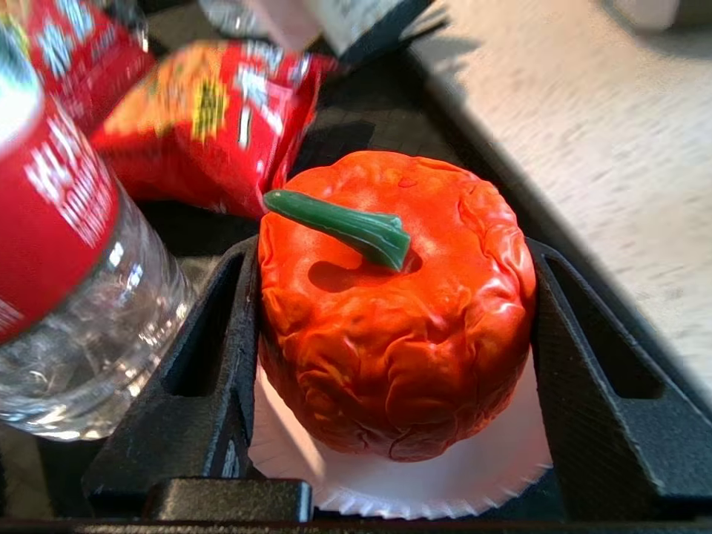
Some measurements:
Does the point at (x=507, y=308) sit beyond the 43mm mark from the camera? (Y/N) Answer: Y
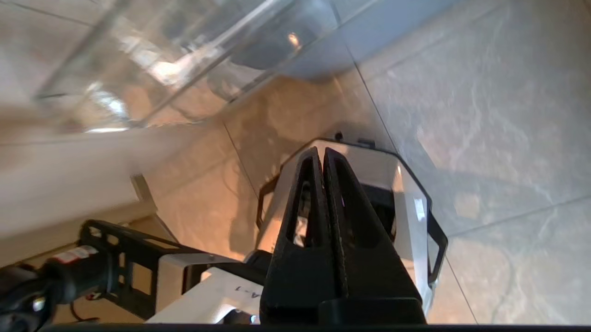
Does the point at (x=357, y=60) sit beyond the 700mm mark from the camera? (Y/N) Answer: Y
